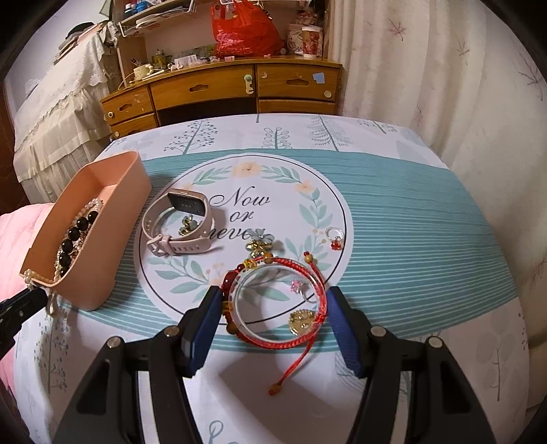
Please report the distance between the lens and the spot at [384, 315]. 0.13 metres
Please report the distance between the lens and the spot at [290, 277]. 0.15 metres
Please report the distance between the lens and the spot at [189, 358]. 0.06 metres
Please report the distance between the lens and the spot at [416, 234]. 0.17 metres
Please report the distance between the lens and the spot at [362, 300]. 0.13 metres
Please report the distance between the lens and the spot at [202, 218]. 0.18 metres
